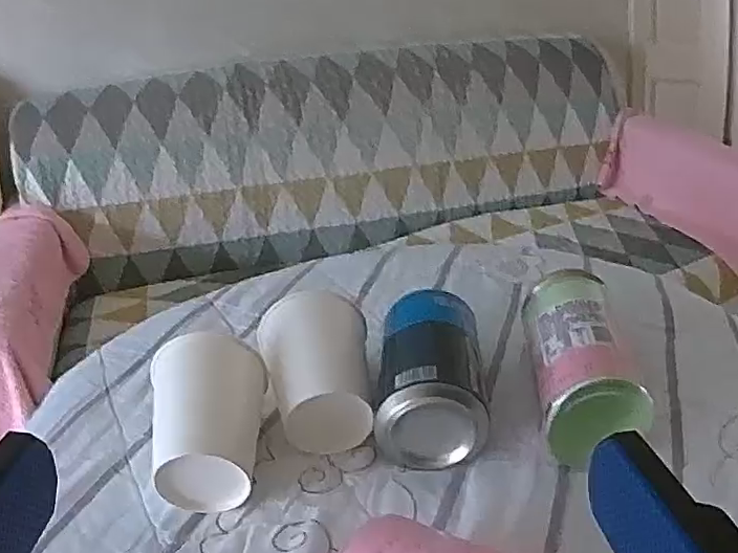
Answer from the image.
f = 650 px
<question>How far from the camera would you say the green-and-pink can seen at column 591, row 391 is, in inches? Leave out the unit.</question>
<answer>12.2</answer>
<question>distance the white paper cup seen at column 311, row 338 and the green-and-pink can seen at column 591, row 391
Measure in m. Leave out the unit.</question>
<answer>0.163</answer>
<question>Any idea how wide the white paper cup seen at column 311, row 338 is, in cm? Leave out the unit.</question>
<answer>5.7</answer>
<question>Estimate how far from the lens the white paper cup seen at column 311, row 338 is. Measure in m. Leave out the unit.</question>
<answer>0.379</answer>
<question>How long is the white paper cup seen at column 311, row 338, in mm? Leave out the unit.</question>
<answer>100</answer>
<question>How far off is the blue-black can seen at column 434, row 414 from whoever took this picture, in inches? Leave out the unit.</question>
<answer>12.9</answer>
